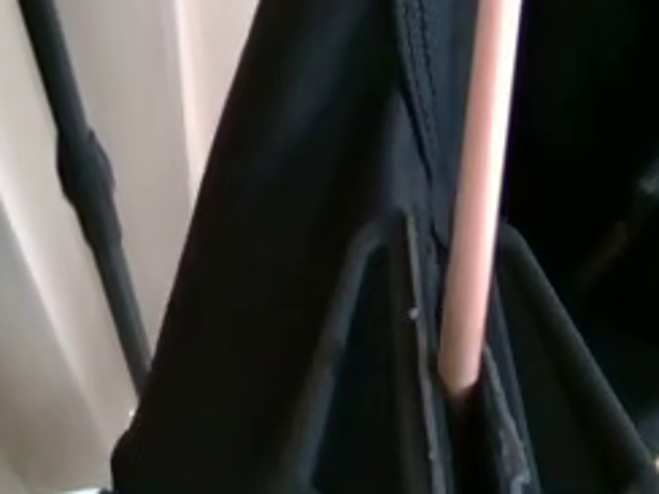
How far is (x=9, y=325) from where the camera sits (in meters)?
0.913

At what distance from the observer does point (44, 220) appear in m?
0.865

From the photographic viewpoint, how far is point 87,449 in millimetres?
1179

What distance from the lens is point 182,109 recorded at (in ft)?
3.088

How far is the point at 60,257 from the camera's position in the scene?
916 mm

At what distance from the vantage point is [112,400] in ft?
3.762

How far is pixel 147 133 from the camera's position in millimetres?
926

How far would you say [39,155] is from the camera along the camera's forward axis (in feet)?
2.660
